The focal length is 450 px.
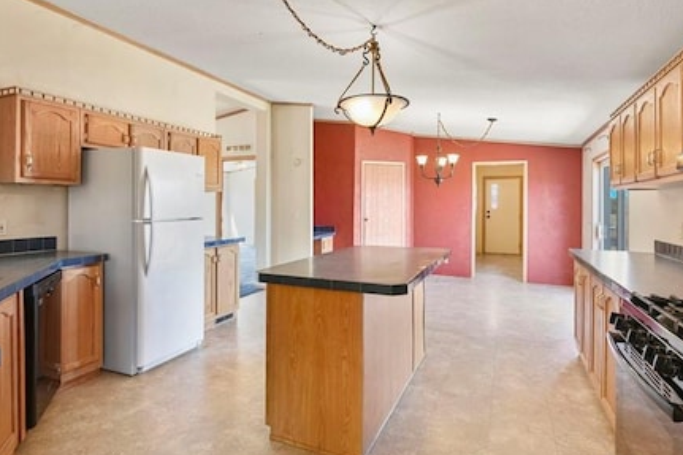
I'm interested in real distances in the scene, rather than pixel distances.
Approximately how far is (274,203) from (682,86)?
179 inches

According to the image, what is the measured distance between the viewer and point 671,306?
1.76 m

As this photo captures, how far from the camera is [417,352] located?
11.4ft

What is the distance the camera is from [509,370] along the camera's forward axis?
11.7ft

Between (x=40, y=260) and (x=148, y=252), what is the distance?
0.65 metres

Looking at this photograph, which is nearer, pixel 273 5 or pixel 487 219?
pixel 273 5

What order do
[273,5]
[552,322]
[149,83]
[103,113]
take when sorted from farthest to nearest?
[552,322]
[149,83]
[103,113]
[273,5]

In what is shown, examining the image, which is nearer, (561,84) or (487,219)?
(561,84)

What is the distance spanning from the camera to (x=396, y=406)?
2.86m

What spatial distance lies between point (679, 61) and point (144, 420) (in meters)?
3.53

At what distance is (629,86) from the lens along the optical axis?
4.10 metres

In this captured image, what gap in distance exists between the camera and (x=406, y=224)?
783 centimetres

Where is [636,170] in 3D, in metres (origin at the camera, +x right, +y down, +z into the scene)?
(1.97, -0.39, 3.14)

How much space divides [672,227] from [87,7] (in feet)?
14.3

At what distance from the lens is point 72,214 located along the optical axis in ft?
10.7

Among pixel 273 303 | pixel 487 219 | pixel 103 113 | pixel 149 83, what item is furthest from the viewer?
pixel 487 219

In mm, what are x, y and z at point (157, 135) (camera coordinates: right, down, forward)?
(-1618, -809, 3810)

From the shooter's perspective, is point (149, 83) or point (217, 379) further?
point (149, 83)

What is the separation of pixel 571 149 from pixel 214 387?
6.79 metres

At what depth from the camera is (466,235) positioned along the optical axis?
310 inches

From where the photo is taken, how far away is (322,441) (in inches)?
90.5

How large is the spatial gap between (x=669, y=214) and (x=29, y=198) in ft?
15.1

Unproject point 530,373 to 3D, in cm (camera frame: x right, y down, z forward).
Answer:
(139, 108, 351)
